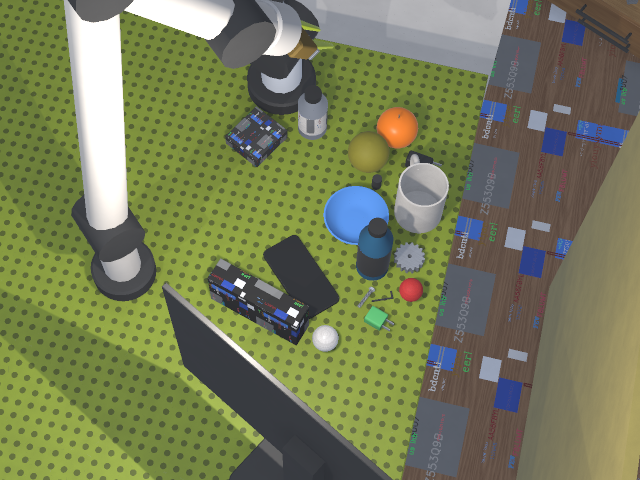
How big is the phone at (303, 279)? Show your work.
True size ≈ 14.3 cm
Opposite edges: (278, 243), (324, 310)
Size in the image = √((324 − 278)² + (310 − 243)²) = 81 px
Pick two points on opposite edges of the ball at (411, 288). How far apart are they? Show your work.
True size ≈ 4.0 cm
Opposite edges: (403, 298), (419, 281)
Size in the image = √((419 − 403)² + (298 − 281)²) = 23 px
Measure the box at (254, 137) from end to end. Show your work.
True size ≈ 8.7 cm
Opposite edges: (239, 153), (273, 119)
Size in the image = √((273 − 239)² + (153 − 119)²) = 48 px
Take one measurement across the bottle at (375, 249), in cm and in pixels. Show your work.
True size ≈ 5.3 cm
Opposite edges: (358, 247), (391, 251)
Size in the image = √((391 − 358)² + (251 − 247)²) = 33 px
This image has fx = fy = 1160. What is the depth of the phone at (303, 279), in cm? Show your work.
Depth = focal length × true size ÷ size in the image = 1160 × 14.3 ÷ 81 = 204.8 cm
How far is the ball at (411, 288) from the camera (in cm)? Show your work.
Depth = focal length × true size ÷ size in the image = 1160 × 4.0 ÷ 23 = 201.7 cm
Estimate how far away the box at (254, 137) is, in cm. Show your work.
Depth = focal length × true size ÷ size in the image = 1160 × 8.7 ÷ 48 = 210.2 cm
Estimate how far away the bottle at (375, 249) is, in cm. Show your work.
Depth = focal length × true size ÷ size in the image = 1160 × 5.3 ÷ 33 = 186.3 cm
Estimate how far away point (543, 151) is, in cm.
307.7
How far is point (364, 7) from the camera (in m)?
2.28
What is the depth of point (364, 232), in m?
1.86
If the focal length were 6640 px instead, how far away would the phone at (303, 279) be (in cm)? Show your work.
Depth = focal length × true size ÷ size in the image = 6640 × 14.3 ÷ 81 = 1172.2 cm
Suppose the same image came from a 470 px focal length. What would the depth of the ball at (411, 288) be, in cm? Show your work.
Depth = focal length × true size ÷ size in the image = 470 × 4.0 ÷ 23 = 81.7 cm
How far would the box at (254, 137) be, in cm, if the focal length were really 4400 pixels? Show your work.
Depth = focal length × true size ÷ size in the image = 4400 × 8.7 ÷ 48 = 797.5 cm
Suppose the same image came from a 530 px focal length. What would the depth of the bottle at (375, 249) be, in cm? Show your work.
Depth = focal length × true size ÷ size in the image = 530 × 5.3 ÷ 33 = 85.1 cm
